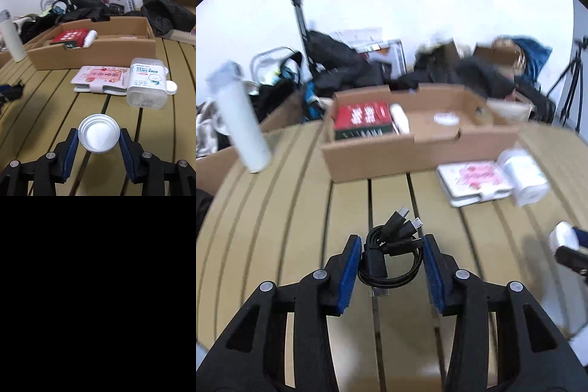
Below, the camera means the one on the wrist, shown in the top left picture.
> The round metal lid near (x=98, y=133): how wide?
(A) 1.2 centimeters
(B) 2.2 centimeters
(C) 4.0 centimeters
C
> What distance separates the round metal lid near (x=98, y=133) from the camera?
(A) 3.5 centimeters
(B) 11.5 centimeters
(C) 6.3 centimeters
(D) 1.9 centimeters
B
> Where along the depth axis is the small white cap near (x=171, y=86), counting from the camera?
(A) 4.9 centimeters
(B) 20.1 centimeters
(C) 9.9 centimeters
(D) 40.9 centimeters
B
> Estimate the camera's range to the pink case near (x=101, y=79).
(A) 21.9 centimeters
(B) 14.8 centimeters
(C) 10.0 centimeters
A
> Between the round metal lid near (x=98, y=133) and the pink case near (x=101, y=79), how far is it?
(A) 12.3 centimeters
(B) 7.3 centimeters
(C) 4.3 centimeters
A
